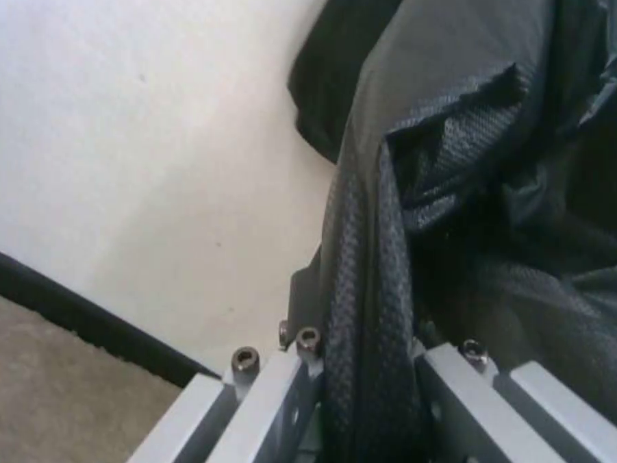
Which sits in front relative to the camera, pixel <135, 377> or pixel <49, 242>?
pixel <49, 242>
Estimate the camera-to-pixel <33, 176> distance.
14.2 inches
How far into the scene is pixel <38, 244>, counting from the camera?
16.1 inches
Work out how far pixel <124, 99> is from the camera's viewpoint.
12.6 inches
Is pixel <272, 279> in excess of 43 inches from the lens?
no
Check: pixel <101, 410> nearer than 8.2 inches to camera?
no
